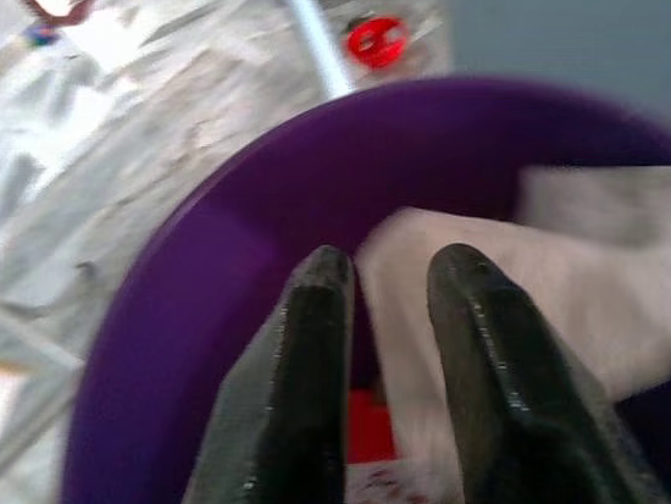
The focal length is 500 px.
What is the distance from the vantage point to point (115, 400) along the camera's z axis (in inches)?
9.47

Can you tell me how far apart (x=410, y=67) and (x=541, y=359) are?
1205 mm

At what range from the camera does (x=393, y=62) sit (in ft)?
3.903

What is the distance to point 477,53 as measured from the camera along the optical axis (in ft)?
1.158

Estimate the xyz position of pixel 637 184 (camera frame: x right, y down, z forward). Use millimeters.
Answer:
(118, -26, 189)

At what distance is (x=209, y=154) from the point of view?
4.246ft

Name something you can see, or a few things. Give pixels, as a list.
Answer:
- crumpled white wrapper (592, 273)

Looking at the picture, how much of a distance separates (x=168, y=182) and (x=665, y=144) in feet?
4.118

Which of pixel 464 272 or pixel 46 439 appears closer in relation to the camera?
pixel 464 272

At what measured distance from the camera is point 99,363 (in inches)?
9.28

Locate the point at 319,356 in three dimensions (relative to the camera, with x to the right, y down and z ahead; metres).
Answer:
(-0.002, 0.014, 0.067)

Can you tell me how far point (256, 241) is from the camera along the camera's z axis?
29.5 centimetres

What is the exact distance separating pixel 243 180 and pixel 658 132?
19.0cm

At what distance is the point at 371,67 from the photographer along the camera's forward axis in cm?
119.9

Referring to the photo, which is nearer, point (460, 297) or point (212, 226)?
point (460, 297)

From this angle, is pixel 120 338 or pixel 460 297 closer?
pixel 460 297

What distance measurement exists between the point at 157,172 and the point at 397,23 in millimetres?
731

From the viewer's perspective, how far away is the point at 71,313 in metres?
1.198
